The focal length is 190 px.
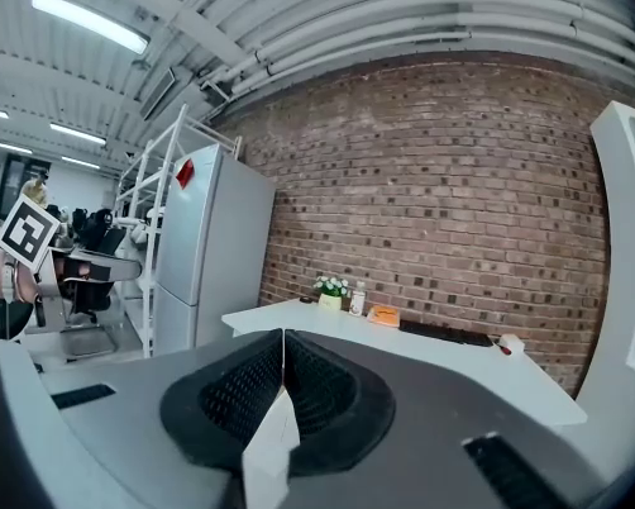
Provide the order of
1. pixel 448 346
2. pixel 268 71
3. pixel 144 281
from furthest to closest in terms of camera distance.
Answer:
pixel 268 71 > pixel 144 281 > pixel 448 346

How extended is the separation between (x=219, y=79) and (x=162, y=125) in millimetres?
1532

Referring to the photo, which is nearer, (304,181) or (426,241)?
(426,241)

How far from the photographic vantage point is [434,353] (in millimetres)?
650

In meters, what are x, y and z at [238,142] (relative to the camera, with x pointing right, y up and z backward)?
(-0.709, 1.040, -1.497)

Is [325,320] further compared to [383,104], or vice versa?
[383,104]

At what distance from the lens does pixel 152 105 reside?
142.8 cm

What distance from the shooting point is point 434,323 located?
911 millimetres

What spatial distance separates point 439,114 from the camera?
0.896 meters

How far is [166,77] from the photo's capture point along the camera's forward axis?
44.32 inches

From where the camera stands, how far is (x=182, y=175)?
2.863 feet

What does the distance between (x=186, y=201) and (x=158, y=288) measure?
617mm

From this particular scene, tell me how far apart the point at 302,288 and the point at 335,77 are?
1.643 m

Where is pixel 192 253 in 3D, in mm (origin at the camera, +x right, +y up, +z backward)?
(-611, -5, -824)

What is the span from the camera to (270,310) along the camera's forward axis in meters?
0.874

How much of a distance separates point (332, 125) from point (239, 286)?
127.0 centimetres

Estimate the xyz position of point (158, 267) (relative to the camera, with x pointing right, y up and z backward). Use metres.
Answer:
(-1.021, -0.106, -0.993)

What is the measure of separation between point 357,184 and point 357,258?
0.447 m

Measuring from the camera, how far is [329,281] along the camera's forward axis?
1056 mm

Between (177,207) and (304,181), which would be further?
(304,181)

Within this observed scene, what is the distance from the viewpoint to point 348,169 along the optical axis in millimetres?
1143

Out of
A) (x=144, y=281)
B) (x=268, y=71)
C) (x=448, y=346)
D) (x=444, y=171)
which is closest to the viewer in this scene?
(x=448, y=346)

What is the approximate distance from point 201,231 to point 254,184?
1.537 ft
